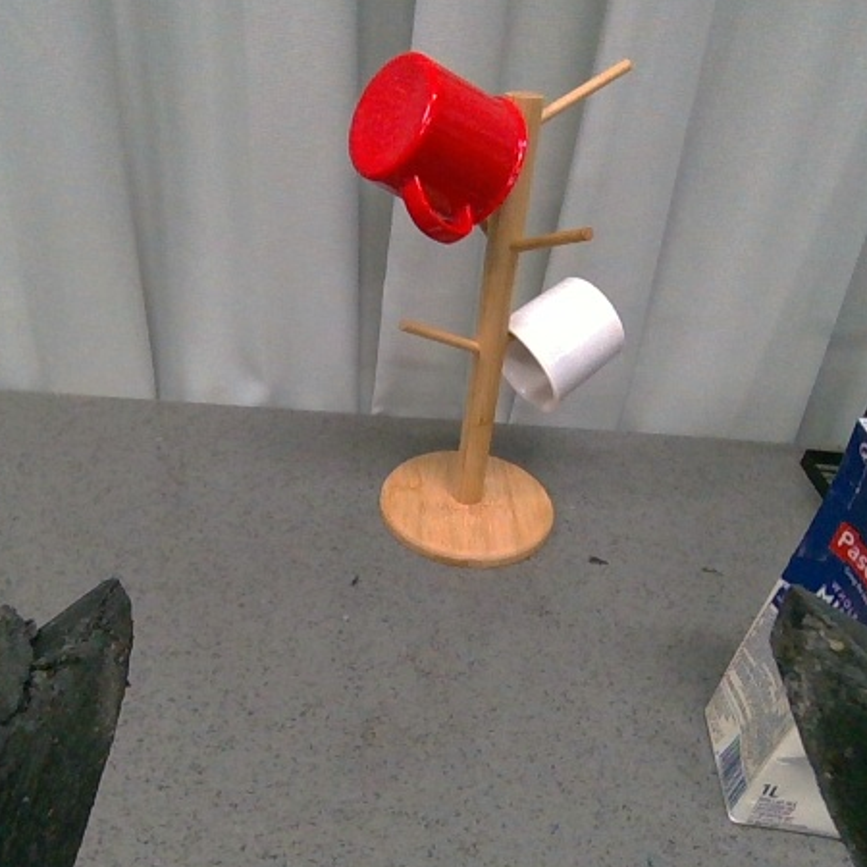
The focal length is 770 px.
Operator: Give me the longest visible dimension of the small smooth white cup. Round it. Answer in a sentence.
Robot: At its longest, the small smooth white cup measures roughly 9 cm.
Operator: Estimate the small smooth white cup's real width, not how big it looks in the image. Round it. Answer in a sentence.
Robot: In reality, the small smooth white cup is 6 cm wide.
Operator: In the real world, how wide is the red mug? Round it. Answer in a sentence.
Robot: The real width of the red mug is roughly 9 cm.
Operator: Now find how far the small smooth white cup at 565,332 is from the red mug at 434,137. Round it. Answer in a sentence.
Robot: The Euclidean distance from the red mug at 434,137 to the small smooth white cup at 565,332 measures 17 cm.
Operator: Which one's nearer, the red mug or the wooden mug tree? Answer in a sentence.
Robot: Out of the red mug and the wooden mug tree, closest to the camera is the red mug.
